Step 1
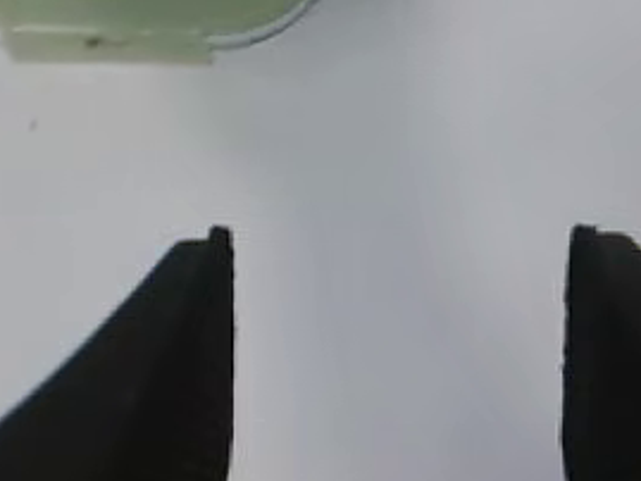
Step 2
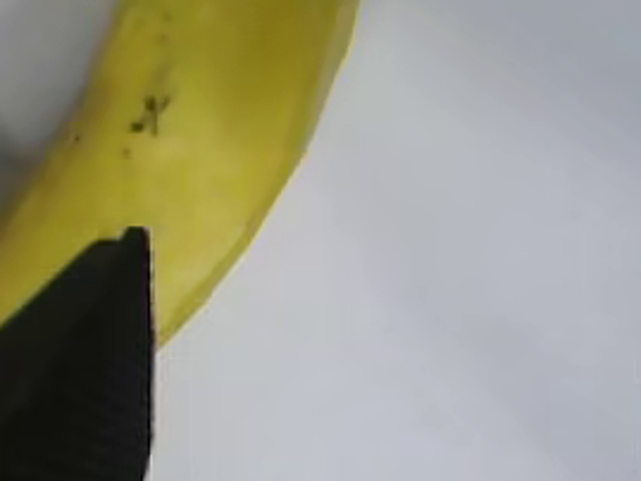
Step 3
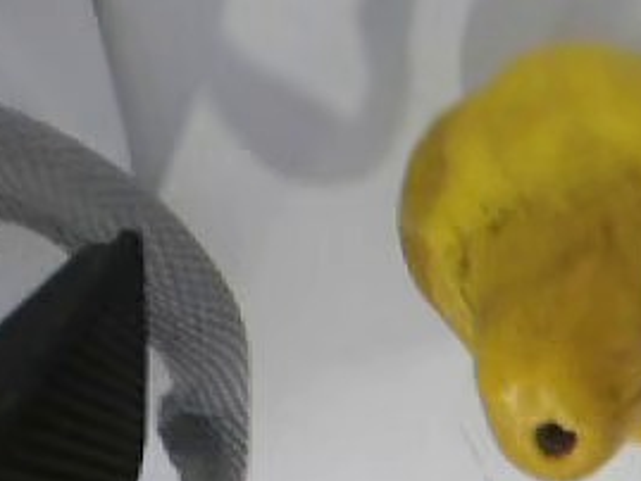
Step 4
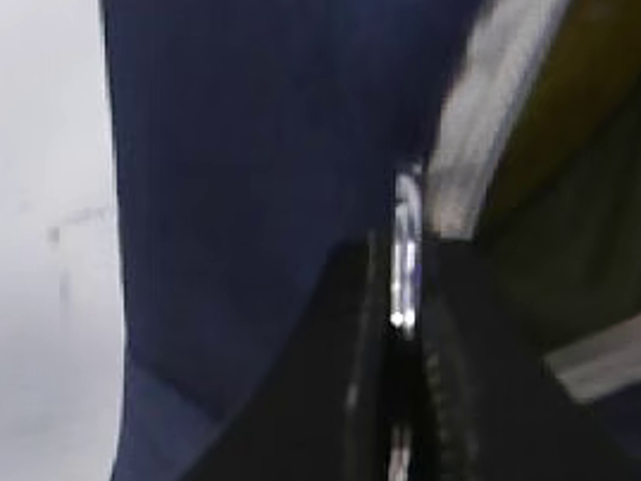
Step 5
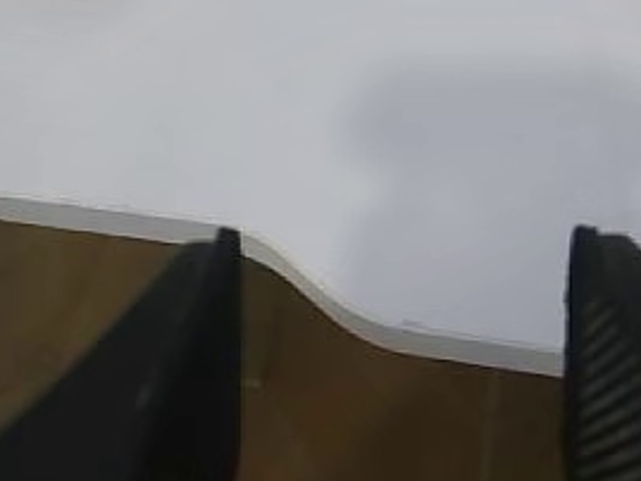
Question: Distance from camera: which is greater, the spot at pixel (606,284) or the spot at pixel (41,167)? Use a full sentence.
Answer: Measured from the camera, the farther of the spot at pixel (606,284) and the spot at pixel (41,167) is the spot at pixel (41,167).

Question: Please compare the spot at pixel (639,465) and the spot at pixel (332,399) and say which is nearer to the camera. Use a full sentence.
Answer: Depth-wise, of the spot at pixel (639,465) and the spot at pixel (332,399), the nearer is the spot at pixel (639,465).

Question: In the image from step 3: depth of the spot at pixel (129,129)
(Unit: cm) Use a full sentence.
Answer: The estimated depth of the spot at pixel (129,129) from the camera is 29.7 cm.

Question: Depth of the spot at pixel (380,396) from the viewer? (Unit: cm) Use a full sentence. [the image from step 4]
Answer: As far as I can tell, the spot at pixel (380,396) is 9.2 cm from the camera.

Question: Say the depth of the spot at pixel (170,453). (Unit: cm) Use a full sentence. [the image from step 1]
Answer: The camera sees the spot at pixel (170,453) at a depth of 9.5 cm.

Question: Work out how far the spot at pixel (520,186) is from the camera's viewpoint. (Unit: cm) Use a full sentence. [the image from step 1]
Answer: The spot at pixel (520,186) is at a depth of 31.9 cm.

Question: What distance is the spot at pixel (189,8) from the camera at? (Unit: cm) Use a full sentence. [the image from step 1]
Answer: The estimated depth of the spot at pixel (189,8) from the camera is 26.1 cm.

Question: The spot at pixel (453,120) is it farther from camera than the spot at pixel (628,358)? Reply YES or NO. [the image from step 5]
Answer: YES.

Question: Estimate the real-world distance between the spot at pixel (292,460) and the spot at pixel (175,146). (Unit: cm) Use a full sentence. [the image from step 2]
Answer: The Euclidean distance from the spot at pixel (292,460) to the spot at pixel (175,146) measures 8.4 cm.

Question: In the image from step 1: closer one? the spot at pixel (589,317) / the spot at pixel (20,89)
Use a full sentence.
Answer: Of the spot at pixel (589,317) and the spot at pixel (20,89), the one in front from the camera's view is the spot at pixel (589,317).

